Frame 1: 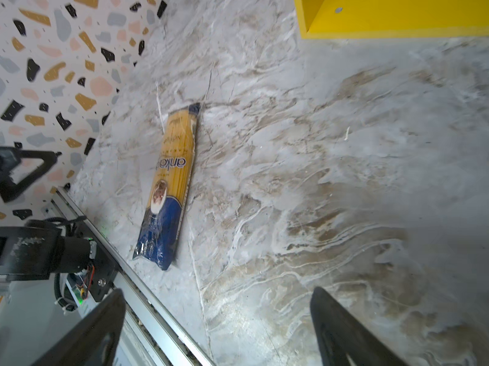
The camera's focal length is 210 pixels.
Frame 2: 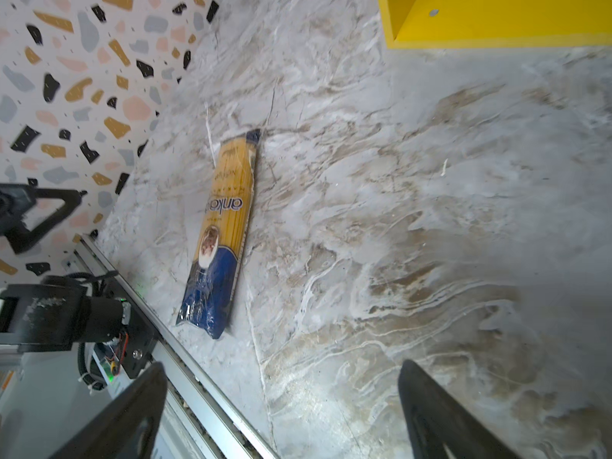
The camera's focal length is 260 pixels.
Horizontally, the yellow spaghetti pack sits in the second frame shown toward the left.
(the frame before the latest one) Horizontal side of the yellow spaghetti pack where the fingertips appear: right
